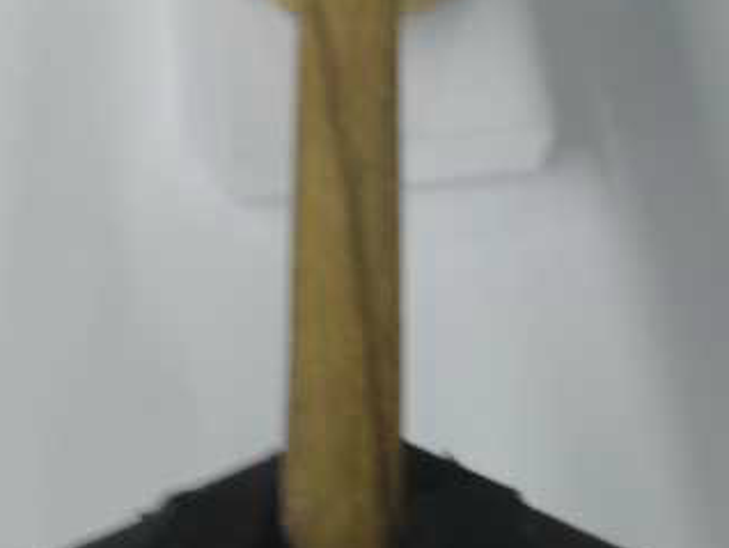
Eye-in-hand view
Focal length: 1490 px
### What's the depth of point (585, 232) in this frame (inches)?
About 10.7 in from the camera.

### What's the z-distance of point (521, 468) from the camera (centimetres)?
Roughly 25.3 cm from the viewpoint.

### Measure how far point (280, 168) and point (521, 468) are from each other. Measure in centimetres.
About 6.9 cm apart.

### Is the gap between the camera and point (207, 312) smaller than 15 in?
yep

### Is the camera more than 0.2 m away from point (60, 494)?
yep

